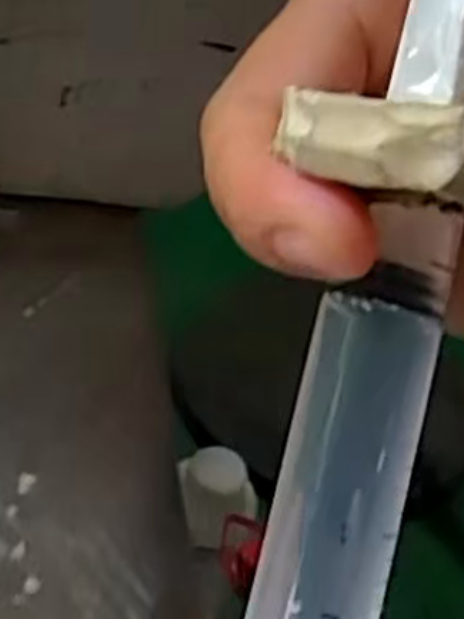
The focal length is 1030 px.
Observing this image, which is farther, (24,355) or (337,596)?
(24,355)

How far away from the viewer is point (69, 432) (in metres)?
0.317

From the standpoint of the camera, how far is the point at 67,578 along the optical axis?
0.931 ft

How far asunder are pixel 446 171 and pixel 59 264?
0.265 m

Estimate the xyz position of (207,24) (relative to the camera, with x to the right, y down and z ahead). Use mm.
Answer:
(-8, -99, 351)

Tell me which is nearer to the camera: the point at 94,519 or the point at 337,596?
the point at 337,596

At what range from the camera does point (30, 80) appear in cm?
35.6

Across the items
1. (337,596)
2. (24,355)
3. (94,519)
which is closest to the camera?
(337,596)

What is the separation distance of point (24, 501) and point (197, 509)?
627mm

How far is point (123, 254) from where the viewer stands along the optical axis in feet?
1.267

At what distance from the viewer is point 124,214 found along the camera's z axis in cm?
40.0

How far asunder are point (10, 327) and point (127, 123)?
8.7 centimetres

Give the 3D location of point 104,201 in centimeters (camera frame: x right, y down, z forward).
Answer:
(-4.9, -4.2, 39.9)

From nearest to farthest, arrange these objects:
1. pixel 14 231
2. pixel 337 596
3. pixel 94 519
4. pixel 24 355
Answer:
pixel 337 596, pixel 94 519, pixel 24 355, pixel 14 231

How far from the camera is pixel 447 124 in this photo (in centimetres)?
12.2

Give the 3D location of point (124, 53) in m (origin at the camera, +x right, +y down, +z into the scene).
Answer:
(-0.038, -0.090, 0.355)

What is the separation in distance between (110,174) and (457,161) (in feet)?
0.923

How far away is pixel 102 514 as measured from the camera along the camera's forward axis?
30.0 cm

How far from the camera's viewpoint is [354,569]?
0.447ft

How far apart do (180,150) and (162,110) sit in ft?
0.064

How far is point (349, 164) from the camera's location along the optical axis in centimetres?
12.5

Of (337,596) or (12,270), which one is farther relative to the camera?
(12,270)
